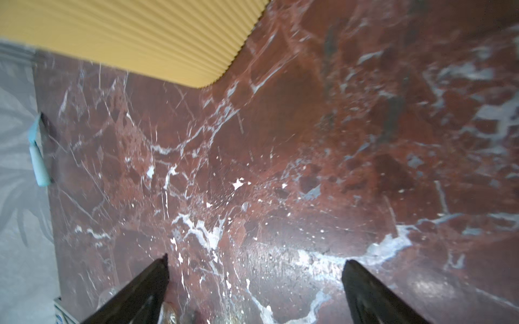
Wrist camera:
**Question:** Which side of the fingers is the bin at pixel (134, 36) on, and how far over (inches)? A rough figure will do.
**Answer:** Left by 3 in

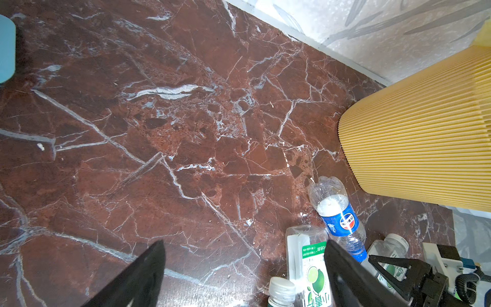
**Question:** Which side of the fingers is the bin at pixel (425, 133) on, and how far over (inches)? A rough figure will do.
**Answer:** Right by 11 in

